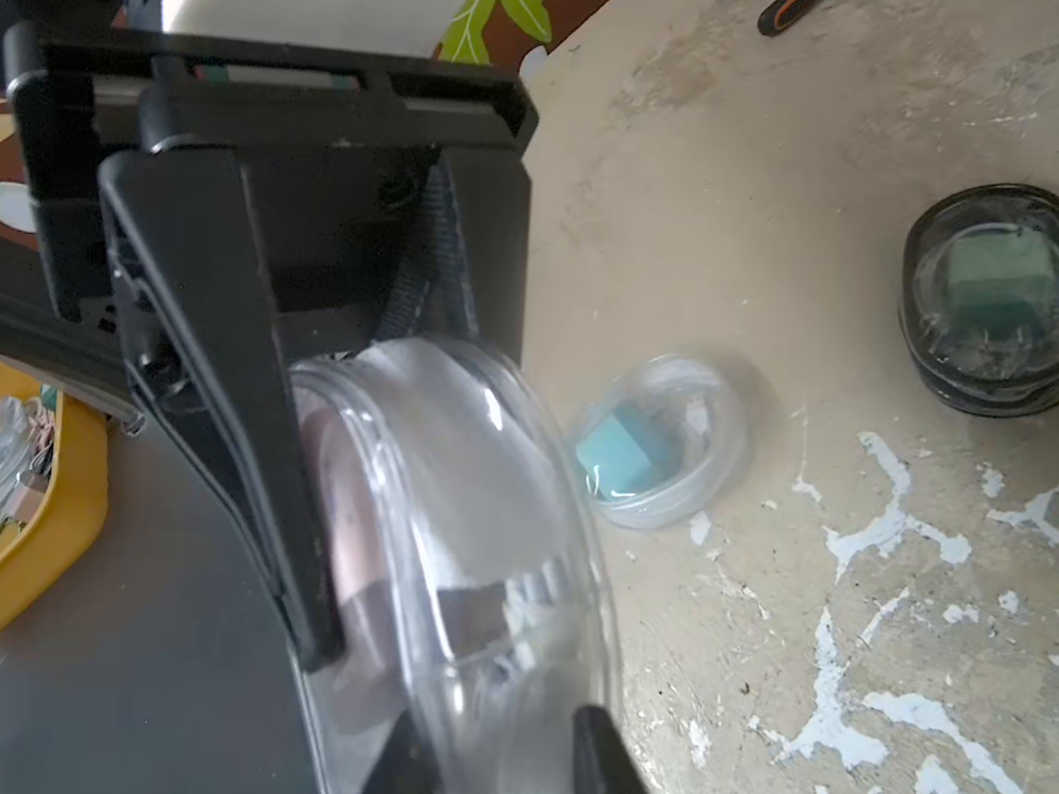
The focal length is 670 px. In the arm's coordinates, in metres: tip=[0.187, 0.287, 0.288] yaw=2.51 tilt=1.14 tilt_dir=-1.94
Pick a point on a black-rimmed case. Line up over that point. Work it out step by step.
Black-rimmed case: pixel (997, 305)
Going straight down, the gripper lands at: (501, 748)
Gap right in the picture ~ 0.133 m
Gap up in the picture ~ 0.191 m
Picture right, in the arm's axes = (cos(yaw), sin(yaw)) = (cos(2.51), sin(2.51)) = (-0.807, 0.590)
Picture up, in the arm's axes = (-sin(yaw), cos(yaw)) = (-0.590, -0.807)
Move = gap right * picture right + gap up * picture up = 0.133 * (-0.807, 0.590) + 0.191 * (-0.590, -0.807) = (-0.220, -0.076) m
Target = tip + move = (0.187, 0.287) + (-0.220, -0.076) = (-0.033, 0.211) m
Length of the move = sqrt((-0.220)**2 + (-0.076)**2) = 0.233 m
Lined up before the move (within 0.02 m)? 0.233 >= 0.02, so no
